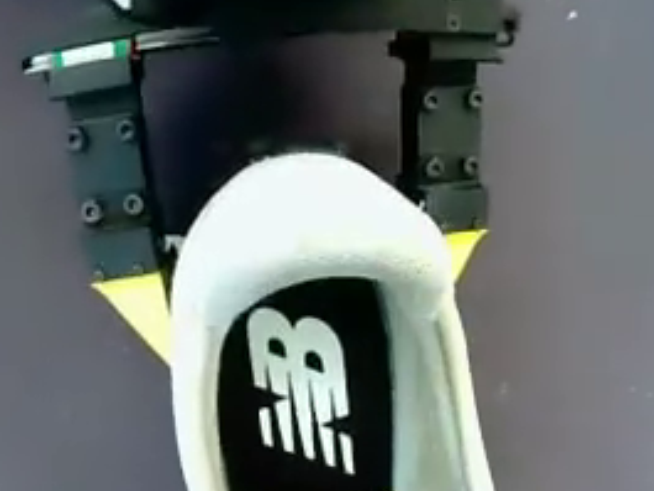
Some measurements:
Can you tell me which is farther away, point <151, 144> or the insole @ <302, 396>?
Point <151, 144>.
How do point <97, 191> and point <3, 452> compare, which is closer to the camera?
Point <97, 191>.
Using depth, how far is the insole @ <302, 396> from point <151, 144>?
Approximately 4.4 in.
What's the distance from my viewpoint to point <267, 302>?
Approximately 6.2 in.
